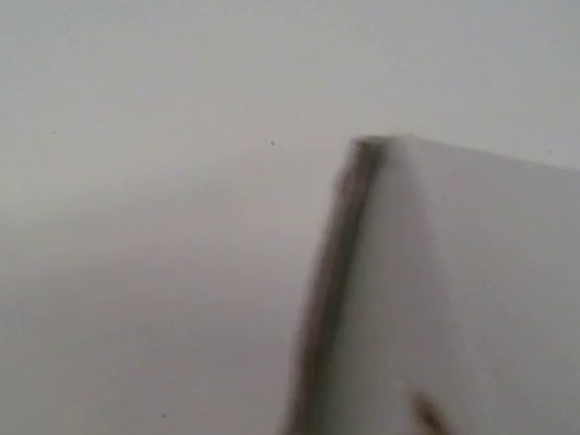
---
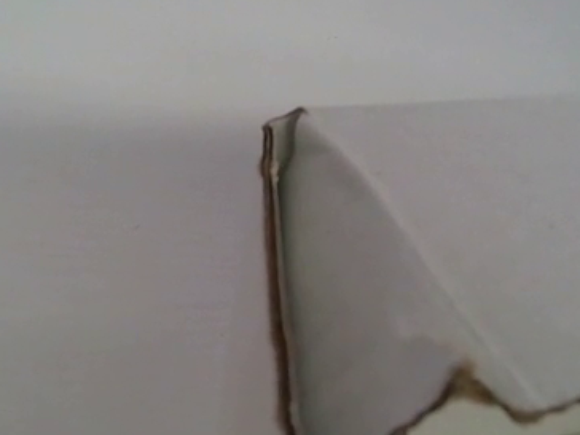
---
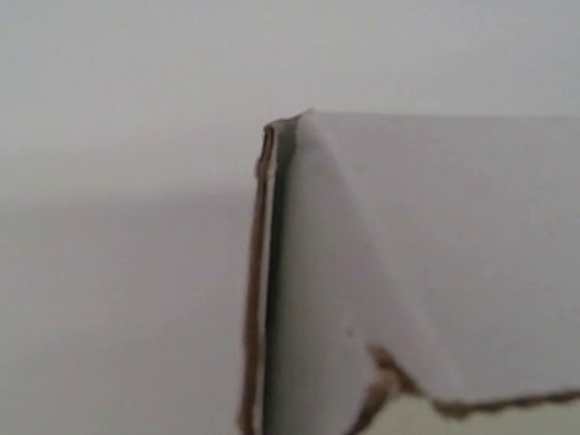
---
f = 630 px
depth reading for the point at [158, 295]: 247 mm
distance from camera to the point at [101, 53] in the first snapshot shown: 211 mm
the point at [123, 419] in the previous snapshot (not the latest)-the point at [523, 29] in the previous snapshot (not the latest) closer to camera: the point at [123, 419] in the previous snapshot (not the latest)
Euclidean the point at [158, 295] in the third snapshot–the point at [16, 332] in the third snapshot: 56 mm
